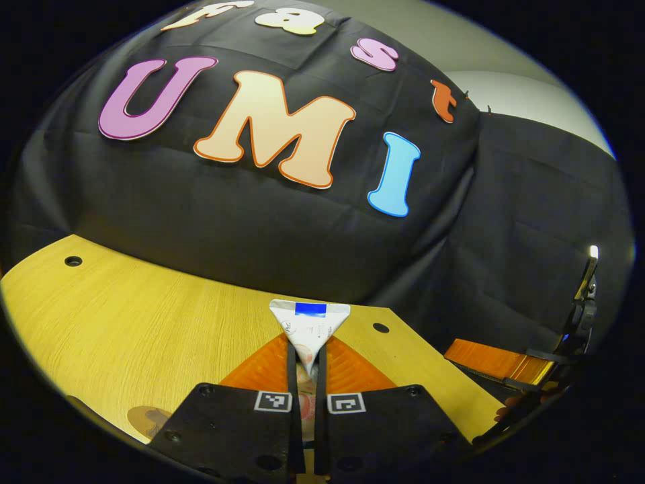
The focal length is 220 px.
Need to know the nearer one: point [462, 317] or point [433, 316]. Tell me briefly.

The closer one is point [462, 317].

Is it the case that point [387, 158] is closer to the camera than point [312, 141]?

No.

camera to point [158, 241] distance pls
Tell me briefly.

42.2 centimeters from the camera.

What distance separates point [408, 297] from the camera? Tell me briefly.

84.0 centimeters, roughly.

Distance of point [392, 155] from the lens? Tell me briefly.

Maybe 61.6 centimeters.

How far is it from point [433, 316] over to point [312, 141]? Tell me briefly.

Roughly 90.9 centimeters in a straight line.

